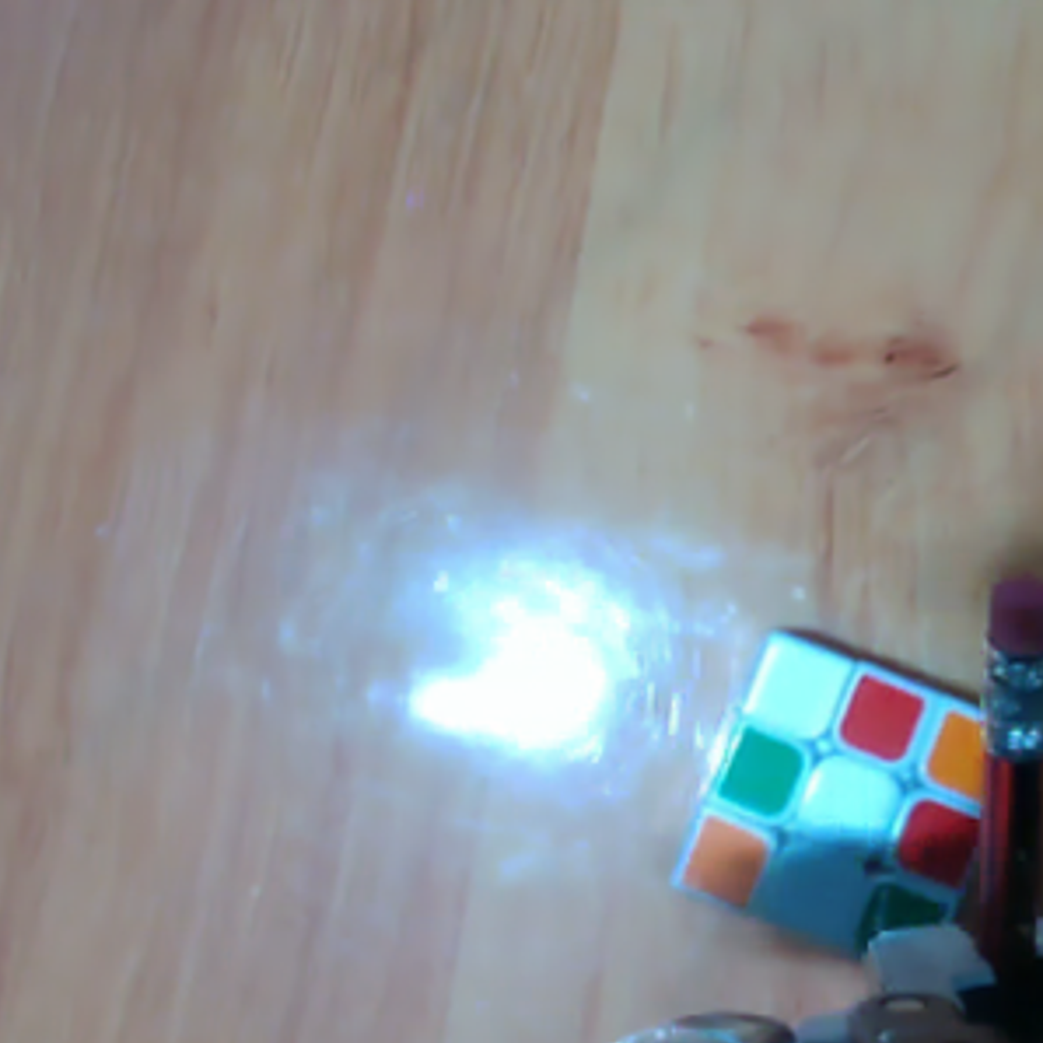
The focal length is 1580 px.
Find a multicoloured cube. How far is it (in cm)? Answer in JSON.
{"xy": [834, 834], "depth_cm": 31.3}
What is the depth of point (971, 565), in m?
0.370
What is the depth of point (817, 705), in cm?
31.3
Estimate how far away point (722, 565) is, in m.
0.370
